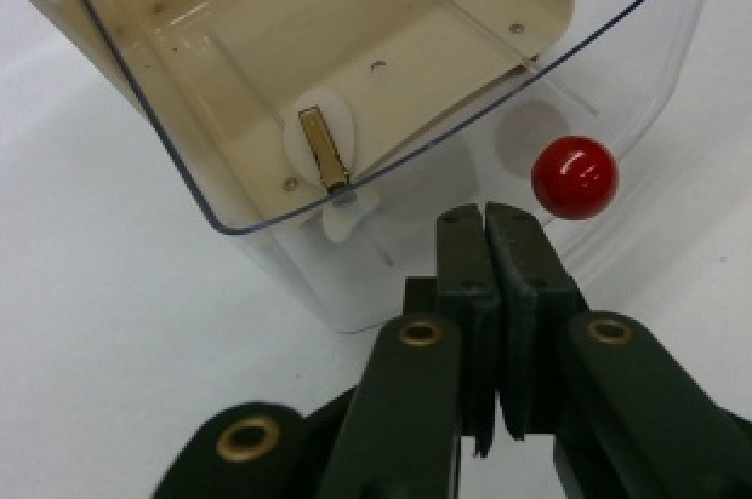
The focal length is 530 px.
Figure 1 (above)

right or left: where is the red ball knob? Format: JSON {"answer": "right"}
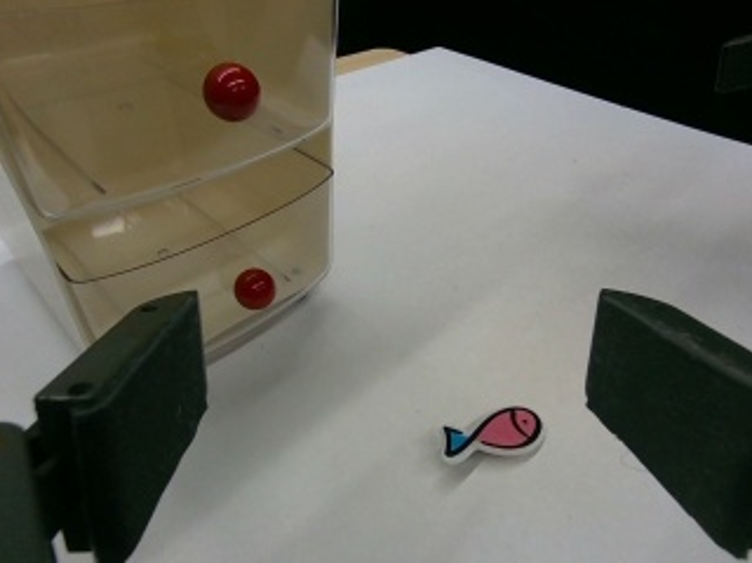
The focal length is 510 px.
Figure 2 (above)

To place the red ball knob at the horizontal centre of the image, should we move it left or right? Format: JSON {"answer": "right"}
